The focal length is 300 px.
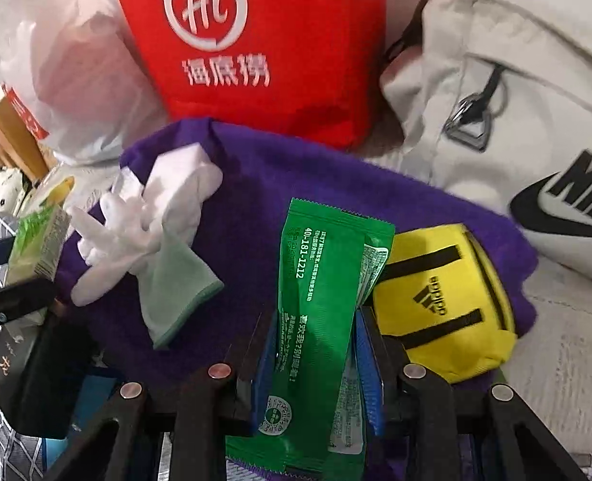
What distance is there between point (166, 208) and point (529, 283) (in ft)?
0.884

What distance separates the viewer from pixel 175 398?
0.072 m

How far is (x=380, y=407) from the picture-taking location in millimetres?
67

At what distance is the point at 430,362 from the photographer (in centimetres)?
12.6

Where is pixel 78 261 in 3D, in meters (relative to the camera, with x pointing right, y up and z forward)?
(-0.194, -0.018, 0.210)

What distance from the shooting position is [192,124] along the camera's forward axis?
0.271m

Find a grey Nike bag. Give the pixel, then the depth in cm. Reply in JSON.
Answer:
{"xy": [551, 153], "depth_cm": 12.8}

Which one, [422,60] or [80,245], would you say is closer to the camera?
[422,60]

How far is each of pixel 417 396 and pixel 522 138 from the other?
17.0cm

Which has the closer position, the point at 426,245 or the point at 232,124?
the point at 426,245

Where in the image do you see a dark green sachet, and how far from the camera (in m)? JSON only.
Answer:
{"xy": [316, 312], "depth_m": 0.118}

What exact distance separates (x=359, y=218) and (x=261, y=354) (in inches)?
3.30

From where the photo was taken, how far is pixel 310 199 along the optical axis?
23.5cm

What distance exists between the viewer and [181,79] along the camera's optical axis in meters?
0.246

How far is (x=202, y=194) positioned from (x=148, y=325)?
105mm

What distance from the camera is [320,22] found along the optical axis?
0.156 meters

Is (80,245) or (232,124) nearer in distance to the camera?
(80,245)

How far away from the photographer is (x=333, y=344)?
11.1 cm

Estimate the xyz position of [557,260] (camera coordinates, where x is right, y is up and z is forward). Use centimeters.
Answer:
(21.0, -1.7, 16.8)
